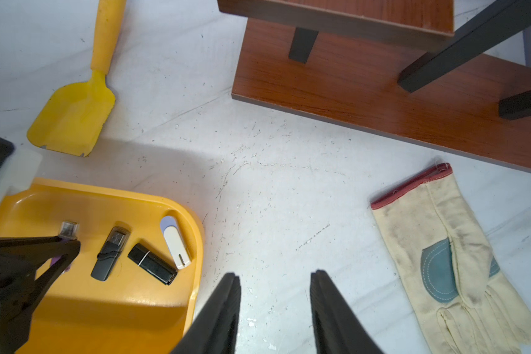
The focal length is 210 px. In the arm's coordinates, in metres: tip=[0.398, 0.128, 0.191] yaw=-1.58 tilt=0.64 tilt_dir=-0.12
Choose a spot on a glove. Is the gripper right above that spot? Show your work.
Glove: pixel (446, 256)
Going straight down, the gripper lands at: (263, 232)
Offset right in the picture ≈ 0.250 m
Offset up in the picture ≈ -0.029 m
Picture right, in the arm's axes = (cos(yaw), sin(yaw)) = (cos(-1.58), sin(-1.58)) = (-0.009, -1.000)
Picture up, in the arm's axes = (-sin(yaw), cos(yaw)) = (1.000, -0.009)
Move = offset right × picture right + offset up × picture up = 0.250 × (-0.009, -1.000) + (-0.029) × (1.000, -0.009) = (-0.031, -0.250) m
Goal = tip + move = (0.398, 0.128) + (-0.031, -0.250) = (0.367, -0.122) m
Length of the move = √((-0.031)² + (-0.250)²) = 0.252 m
Lined up (within 0.02 m)? 0.252 ≥ 0.02, so no
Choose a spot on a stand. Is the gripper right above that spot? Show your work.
Stand: pixel (398, 105)
Going straight down, the gripper lands at: (263, 232)
Offset right in the picture ≈ 0.183 m
Offset up in the picture ≈ 0.161 m
Picture right, in the arm's axes = (cos(yaw), sin(yaw)) = (cos(-1.58), sin(-1.58)) = (-0.009, -1.000)
Picture up, in the arm's axes = (-sin(yaw), cos(yaw)) = (1.000, -0.009)
Move = offset right × picture right + offset up × picture up = 0.183 × (-0.009, -1.000) + 0.161 × (1.000, -0.009) = (0.159, -0.184) m
Goal = tip + move = (0.398, 0.128) + (0.159, -0.184) = (0.557, -0.056) m
Length of the move = √(0.159² + (-0.184)²) = 0.243 m
Lined up (within 0.02 m)? 0.243 ≥ 0.02, so no
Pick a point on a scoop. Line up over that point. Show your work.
Scoop: pixel (77, 111)
Going straight down, the gripper lands at: (263, 232)
Offset right in the picture ≈ -0.231 m
Offset up in the picture ≈ 0.135 m
Picture right, in the arm's axes = (cos(yaw), sin(yaw)) = (cos(-1.58), sin(-1.58)) = (-0.009, -1.000)
Picture up, in the arm's axes = (-sin(yaw), cos(yaw)) = (1.000, -0.009)
Move = offset right × picture right + offset up × picture up = -0.231 × (-0.009, -1.000) + 0.135 × (1.000, -0.009) = (0.137, 0.230) m
Goal = tip + move = (0.398, 0.128) + (0.137, 0.230) = (0.535, 0.358) m
Length of the move = √(0.137² + 0.230²) = 0.268 m
Lined up before the move (within 0.02 m)? 0.268 ≥ 0.02, so no
